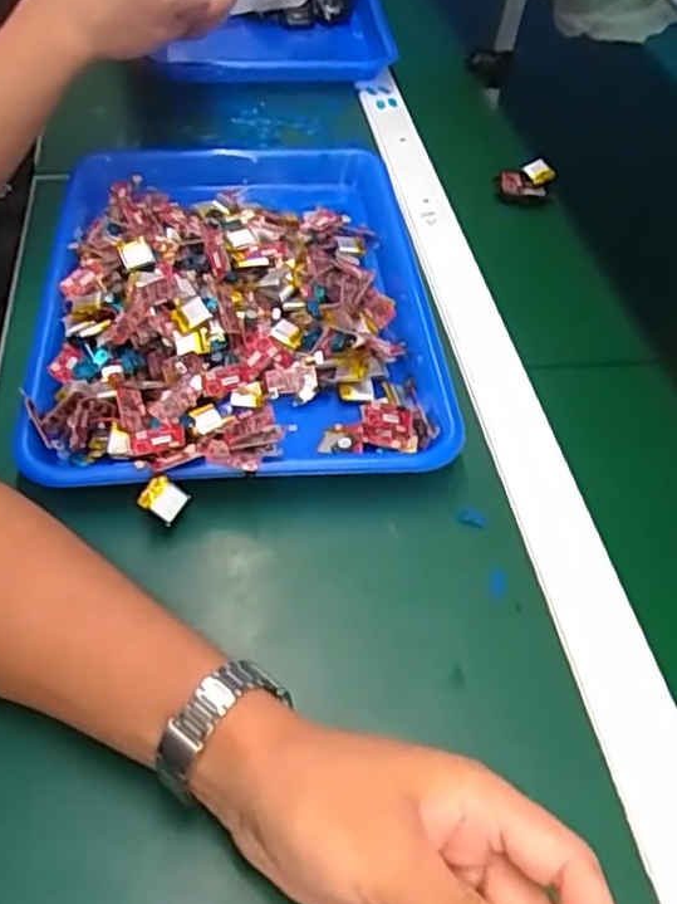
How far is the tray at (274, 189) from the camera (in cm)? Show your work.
Edge pixels: (15, 436), (466, 436)
True size ≈ 31.1 cm
Size in pixels = 466 − 15 = 451 px
Focal length ≈ 780 px
Depth = focal length × true size / size in pixels = 780 × 31.1 / 451 = 53.8 cm
